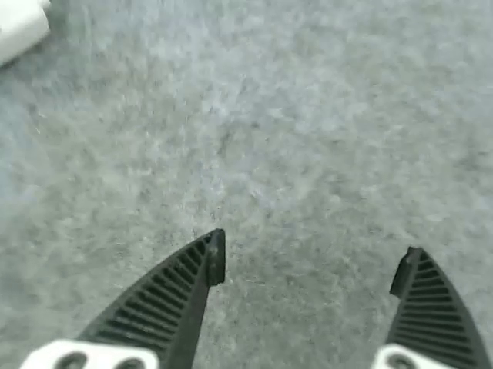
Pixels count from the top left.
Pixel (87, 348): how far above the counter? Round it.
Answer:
approx. 4 inches
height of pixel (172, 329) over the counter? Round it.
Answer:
approx. 4 inches
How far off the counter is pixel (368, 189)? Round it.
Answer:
approx. 0 inches
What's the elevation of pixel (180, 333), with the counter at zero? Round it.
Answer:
approx. 4 inches
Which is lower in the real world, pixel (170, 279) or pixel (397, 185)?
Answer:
pixel (397, 185)
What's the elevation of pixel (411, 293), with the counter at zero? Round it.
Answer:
approx. 4 inches
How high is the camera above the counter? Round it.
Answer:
approx. 7 inches
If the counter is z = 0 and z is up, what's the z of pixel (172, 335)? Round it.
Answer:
approx. 4 inches
